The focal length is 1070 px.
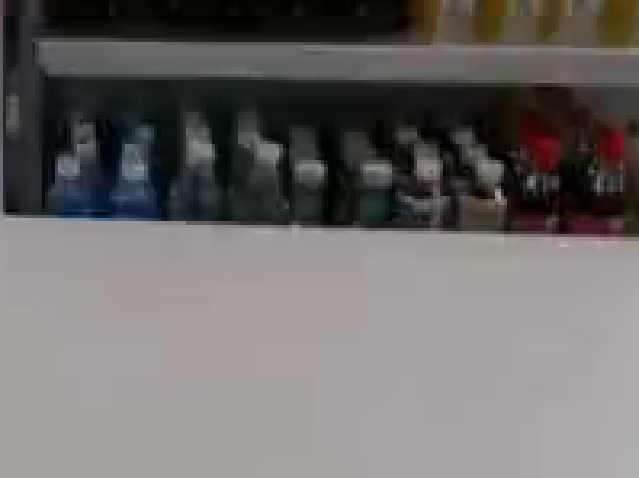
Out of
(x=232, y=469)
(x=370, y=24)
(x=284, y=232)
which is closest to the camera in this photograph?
(x=232, y=469)

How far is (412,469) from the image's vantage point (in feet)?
1.367

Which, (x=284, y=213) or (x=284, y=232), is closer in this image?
(x=284, y=232)

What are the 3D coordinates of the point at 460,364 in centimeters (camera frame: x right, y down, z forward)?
(6.0, 5.7, 49.9)

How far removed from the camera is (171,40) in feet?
4.088

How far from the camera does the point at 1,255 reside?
54.5 cm

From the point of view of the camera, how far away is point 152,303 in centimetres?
51.5

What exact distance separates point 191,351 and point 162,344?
1.3cm

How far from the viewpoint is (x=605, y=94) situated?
159.9 centimetres

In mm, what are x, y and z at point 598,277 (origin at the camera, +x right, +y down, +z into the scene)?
(141, 22, 605)

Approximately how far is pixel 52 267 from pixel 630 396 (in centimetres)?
27.7

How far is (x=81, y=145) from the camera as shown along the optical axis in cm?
135.5

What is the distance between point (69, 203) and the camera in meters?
1.301

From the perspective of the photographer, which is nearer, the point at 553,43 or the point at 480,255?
the point at 480,255

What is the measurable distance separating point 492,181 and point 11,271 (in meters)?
0.929

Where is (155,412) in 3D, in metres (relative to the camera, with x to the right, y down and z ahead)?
(-0.066, 0.070, 0.427)

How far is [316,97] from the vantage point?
1549 millimetres

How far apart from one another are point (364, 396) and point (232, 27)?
890mm

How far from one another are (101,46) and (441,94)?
0.533 meters

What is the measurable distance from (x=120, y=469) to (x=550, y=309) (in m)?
0.259

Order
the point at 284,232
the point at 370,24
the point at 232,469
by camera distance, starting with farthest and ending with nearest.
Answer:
the point at 370,24 > the point at 284,232 > the point at 232,469

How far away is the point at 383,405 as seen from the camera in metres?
0.457
